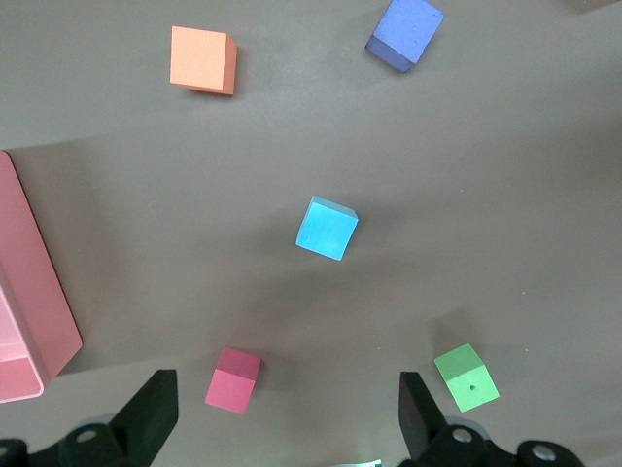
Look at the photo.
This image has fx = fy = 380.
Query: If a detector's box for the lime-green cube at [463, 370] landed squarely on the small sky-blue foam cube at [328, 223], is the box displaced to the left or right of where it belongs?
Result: Left.
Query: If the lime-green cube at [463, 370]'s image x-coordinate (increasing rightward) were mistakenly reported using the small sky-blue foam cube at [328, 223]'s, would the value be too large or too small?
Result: Too small.
